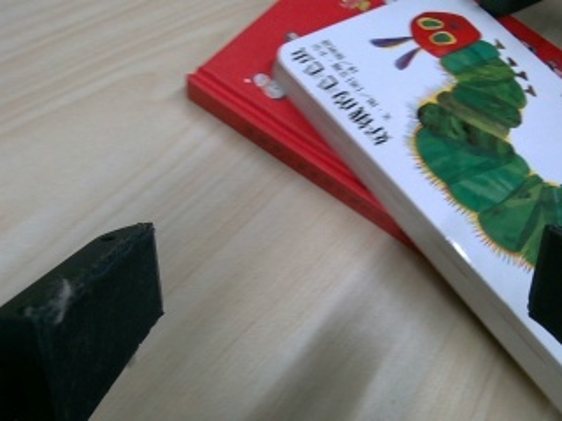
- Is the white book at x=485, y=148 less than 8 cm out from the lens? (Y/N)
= N
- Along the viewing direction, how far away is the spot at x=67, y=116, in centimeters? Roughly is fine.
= 14
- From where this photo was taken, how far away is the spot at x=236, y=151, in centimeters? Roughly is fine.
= 15
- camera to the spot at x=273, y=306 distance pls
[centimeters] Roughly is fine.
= 13
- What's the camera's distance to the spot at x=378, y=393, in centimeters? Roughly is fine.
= 12
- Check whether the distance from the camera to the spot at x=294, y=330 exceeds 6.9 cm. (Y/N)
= Y
